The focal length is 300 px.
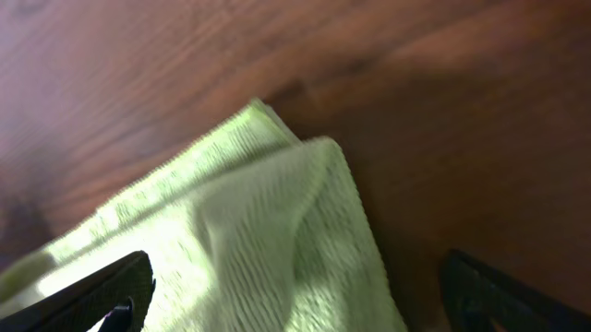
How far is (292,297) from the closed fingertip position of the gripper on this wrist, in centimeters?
1.2

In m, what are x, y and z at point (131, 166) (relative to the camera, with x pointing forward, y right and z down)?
(0.181, -0.098, 0.001)

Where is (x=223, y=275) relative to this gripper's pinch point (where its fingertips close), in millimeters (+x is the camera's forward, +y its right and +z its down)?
(0, -22, 0)

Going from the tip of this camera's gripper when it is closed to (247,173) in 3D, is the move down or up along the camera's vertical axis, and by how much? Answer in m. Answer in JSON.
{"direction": "up", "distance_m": 0.031}

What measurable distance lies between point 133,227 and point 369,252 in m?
0.136

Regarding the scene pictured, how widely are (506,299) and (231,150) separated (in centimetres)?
11.3

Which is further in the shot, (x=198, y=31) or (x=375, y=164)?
(x=198, y=31)

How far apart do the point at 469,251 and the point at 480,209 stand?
1.4 centimetres

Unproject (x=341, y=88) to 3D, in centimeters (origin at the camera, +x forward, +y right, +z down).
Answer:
(11.9, 1.9, -3.0)

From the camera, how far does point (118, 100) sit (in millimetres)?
192

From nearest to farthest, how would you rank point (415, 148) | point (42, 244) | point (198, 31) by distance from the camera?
point (415, 148) < point (198, 31) < point (42, 244)

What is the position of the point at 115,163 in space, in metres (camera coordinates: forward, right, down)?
(0.189, -0.112, -0.001)

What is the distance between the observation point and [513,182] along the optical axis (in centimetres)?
9.0

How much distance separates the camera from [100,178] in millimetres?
196

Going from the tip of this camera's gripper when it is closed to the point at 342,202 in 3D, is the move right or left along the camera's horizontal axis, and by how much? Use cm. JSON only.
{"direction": "right", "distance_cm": 1.7}

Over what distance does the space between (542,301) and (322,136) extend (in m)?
0.082

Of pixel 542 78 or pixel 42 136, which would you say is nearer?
pixel 542 78

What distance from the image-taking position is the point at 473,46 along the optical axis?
0.320ft

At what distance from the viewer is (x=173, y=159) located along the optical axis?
0.533 ft

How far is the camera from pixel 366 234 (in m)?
0.104

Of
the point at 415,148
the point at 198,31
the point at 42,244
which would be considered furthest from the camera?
the point at 42,244

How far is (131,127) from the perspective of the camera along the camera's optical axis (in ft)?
0.601

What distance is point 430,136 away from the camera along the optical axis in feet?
0.334

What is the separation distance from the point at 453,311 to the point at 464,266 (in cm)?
1.6

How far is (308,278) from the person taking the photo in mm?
105

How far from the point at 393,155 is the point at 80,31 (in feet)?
0.807

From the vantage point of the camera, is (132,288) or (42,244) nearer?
(132,288)
